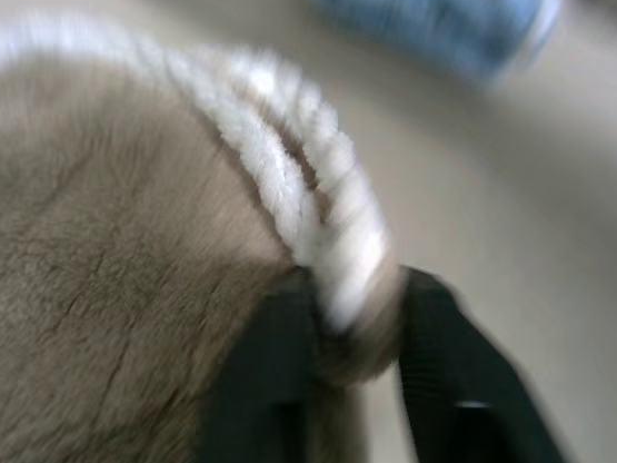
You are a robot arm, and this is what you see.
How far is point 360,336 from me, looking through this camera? 8.2 cm.
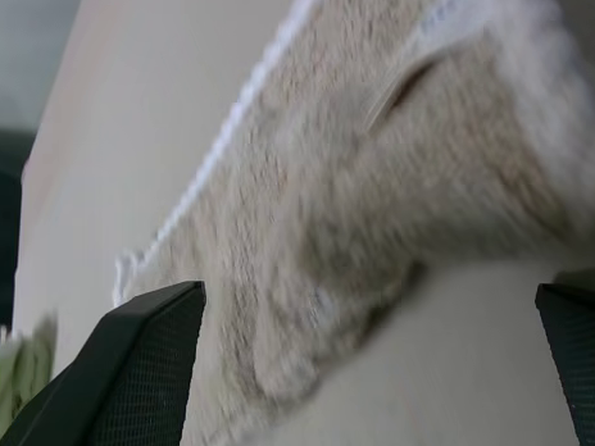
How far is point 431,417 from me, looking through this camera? 11.0 cm.
